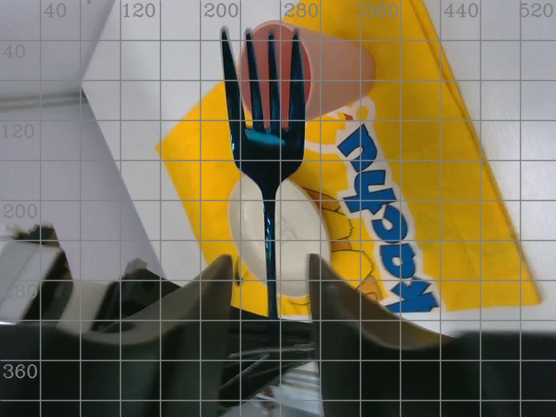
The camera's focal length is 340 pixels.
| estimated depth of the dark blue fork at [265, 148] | 0.14 metres |
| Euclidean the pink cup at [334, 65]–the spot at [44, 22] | 0.65 metres |
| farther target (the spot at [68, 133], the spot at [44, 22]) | the spot at [68, 133] |
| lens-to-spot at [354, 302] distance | 0.09 metres |
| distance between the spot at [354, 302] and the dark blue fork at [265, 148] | 0.08 metres |
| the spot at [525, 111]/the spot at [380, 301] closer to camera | the spot at [525, 111] |
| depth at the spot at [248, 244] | 0.57 metres |
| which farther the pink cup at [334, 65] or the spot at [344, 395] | the pink cup at [334, 65] |
